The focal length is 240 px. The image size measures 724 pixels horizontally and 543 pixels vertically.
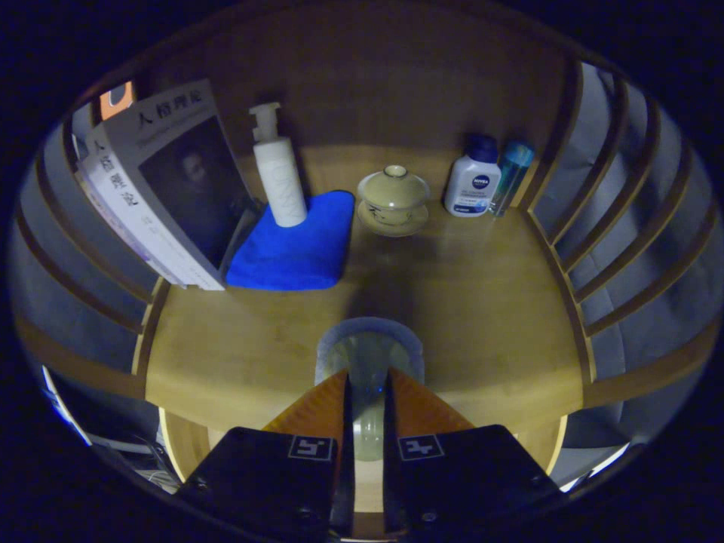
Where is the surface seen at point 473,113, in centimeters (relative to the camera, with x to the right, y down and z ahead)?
(12.1, -20.4, 19.1)

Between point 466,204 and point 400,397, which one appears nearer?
point 400,397

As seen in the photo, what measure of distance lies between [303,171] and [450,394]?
1.070 ft

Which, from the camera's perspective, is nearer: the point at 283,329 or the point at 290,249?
the point at 283,329

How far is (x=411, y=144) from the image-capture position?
0.241 meters

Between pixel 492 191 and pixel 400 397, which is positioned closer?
pixel 400 397

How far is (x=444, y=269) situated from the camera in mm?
256

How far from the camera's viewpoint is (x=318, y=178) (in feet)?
0.952

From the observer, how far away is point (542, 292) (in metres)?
0.227

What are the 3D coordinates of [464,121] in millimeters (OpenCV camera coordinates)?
(113, -195, 202)

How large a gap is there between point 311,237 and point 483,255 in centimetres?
20.4

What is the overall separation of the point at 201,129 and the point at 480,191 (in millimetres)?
333

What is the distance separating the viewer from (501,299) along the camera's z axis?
0.229 metres

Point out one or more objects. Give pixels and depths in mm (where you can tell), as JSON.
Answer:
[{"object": "dark cap", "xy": [483, 149], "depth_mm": 209}, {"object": "blue cloth", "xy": [295, 246], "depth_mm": 263}, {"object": "clear glass cup", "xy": [369, 354]}, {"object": "saucer", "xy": [394, 229], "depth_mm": 272}, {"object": "slim teal bottle", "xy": [510, 175], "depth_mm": 242}, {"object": "white pump bottle", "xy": [279, 170], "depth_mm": 234}]

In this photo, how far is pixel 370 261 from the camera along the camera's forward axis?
0.878 feet

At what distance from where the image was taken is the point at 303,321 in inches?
8.97

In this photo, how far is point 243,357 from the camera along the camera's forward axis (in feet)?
0.675

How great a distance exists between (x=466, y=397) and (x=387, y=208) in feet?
0.735
